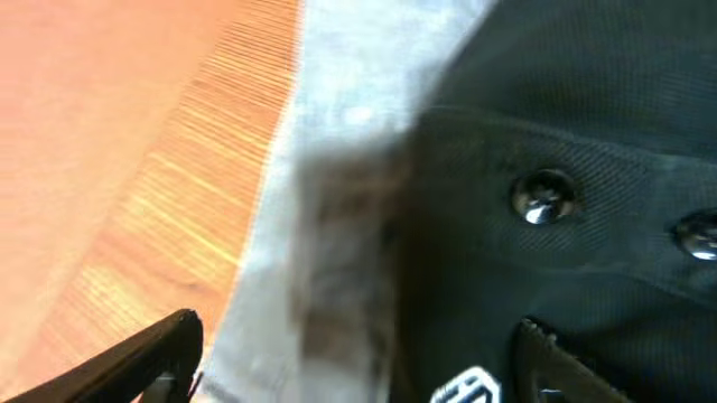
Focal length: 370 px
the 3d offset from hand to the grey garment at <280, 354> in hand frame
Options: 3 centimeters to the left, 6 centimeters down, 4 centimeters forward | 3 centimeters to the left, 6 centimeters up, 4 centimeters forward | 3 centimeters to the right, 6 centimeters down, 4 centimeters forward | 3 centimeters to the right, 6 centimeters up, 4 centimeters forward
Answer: 3 centimeters to the left, 6 centimeters down, 4 centimeters forward
